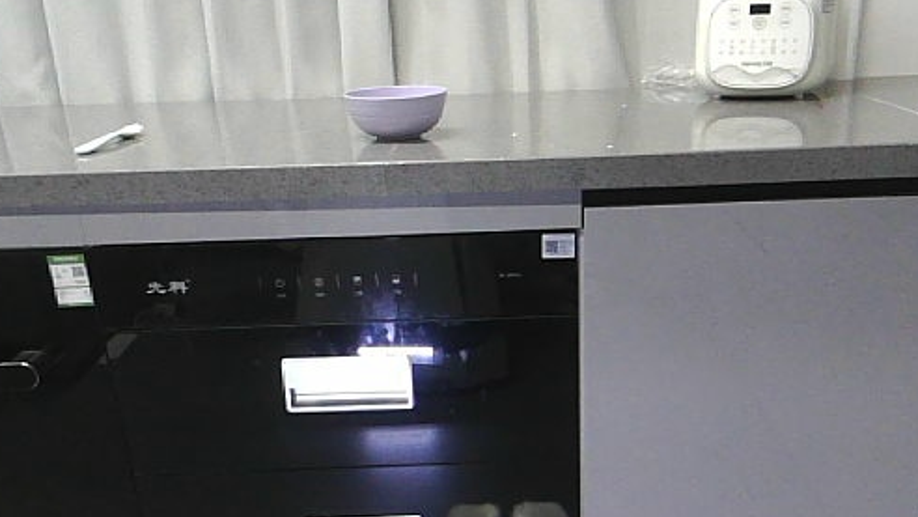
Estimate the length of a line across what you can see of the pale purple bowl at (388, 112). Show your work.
Physical size ≈ 11.9 cm
Edge pixels: (349, 112), (441, 112)
Size in pixels = 441 - 349 = 92 px
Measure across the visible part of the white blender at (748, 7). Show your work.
Physical size ≈ 19.1 cm
Edge pixels: (700, 5), (834, 12)
Size in pixels = √((834 - 700)² + (12 - 5)²) = 134 px
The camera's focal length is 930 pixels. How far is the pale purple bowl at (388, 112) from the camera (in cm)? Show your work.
Depth = focal length × physical size / size in pixels = 930 × 11.9 / 92 = 120.3 cm
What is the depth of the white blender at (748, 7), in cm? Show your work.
Depth = focal length × physical size / size in pixels = 930 × 19.1 / 134 = 132.6 cm
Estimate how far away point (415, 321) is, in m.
1.148
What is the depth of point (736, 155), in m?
1.053
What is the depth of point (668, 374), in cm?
118.0
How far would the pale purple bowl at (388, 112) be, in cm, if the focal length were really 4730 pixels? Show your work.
Depth = focal length × physical size / size in pixels = 4730 × 11.9 / 92 = 611.8 cm
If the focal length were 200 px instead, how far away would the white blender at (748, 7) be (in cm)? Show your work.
Depth = focal length × physical size / size in pixels = 200 × 19.1 / 134 = 28.5 cm
